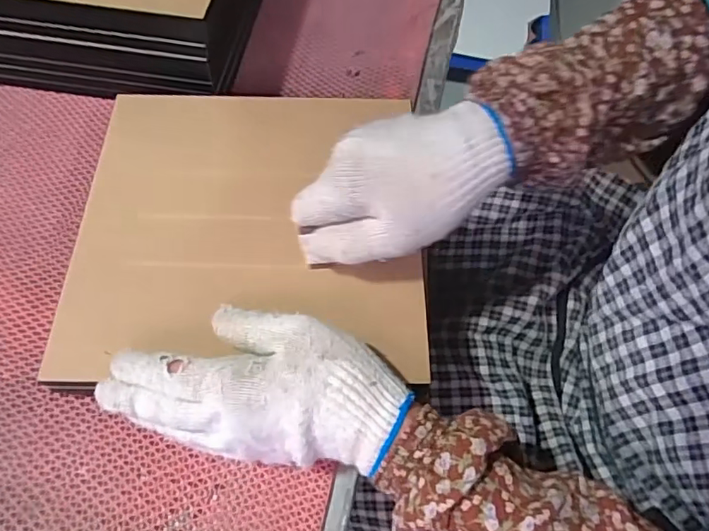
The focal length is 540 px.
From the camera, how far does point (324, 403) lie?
0.293 meters

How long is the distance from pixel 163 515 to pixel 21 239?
0.243 m

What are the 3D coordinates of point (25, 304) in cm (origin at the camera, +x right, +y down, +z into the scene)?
(-24.3, 2.9, 39.4)

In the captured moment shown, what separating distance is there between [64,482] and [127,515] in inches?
1.86

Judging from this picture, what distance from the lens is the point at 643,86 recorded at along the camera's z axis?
321 mm

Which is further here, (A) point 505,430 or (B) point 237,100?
(B) point 237,100

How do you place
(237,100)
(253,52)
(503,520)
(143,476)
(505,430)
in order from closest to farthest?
(503,520) → (505,430) → (143,476) → (237,100) → (253,52)

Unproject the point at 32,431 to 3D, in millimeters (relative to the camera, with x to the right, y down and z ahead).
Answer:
(-213, 109, 353)

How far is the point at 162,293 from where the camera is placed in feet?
1.192

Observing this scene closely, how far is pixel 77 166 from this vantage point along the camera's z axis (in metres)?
0.453

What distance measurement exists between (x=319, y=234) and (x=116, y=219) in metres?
0.155

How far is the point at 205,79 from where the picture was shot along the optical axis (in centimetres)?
44.2

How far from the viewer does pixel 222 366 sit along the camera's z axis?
30.1cm

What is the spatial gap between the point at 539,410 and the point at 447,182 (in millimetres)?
246

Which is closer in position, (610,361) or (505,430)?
(505,430)

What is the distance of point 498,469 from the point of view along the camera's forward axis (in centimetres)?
28.4

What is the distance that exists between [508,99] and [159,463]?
1.025ft

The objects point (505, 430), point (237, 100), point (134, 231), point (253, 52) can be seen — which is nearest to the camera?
point (505, 430)

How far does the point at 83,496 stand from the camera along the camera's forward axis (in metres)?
0.335

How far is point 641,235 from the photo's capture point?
304 millimetres

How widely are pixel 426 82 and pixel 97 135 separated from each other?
303 millimetres

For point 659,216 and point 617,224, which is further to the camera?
point 617,224

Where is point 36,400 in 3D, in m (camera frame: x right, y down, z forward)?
(-0.215, 0.091, 0.362)
